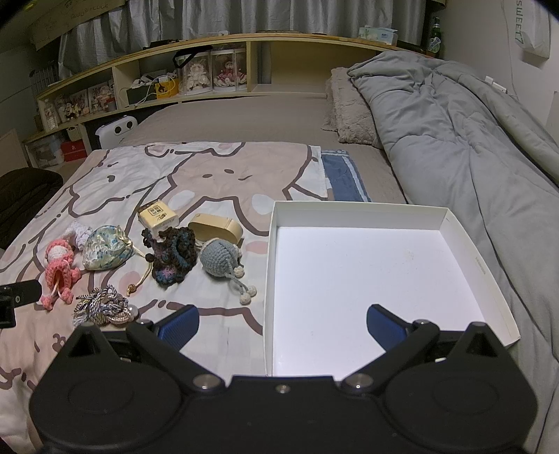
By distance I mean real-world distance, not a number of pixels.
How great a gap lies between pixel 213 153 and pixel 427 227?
516mm

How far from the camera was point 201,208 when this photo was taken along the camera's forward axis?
461 millimetres

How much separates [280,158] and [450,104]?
1.654 feet

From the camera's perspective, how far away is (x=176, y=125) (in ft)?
2.65

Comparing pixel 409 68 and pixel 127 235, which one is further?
pixel 409 68

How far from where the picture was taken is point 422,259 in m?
0.37

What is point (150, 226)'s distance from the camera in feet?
1.28

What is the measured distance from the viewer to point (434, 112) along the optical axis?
1.827 ft

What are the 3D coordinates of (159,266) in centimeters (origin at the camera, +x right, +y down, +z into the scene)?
(-17.7, 3.5, 33.5)

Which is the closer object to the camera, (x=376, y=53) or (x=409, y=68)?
(x=409, y=68)

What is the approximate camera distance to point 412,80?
0.62 m

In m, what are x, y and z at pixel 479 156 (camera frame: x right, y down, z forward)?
(0.407, -0.179, 0.411)

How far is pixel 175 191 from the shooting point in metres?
0.50

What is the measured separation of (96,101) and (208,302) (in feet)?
4.95

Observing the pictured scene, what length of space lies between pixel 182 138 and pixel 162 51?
1.904ft

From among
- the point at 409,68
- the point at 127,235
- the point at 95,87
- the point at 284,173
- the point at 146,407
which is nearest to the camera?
the point at 146,407

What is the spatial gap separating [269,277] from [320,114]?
0.80 m

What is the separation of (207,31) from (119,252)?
132.9 centimetres

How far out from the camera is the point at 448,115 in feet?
1.78

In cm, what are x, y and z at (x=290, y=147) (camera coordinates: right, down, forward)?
(1.2, -23.7, 62.0)

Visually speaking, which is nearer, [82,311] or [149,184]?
[82,311]

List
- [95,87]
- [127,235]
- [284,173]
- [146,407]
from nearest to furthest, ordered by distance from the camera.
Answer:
[146,407], [127,235], [284,173], [95,87]

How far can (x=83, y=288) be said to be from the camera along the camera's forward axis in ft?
1.00
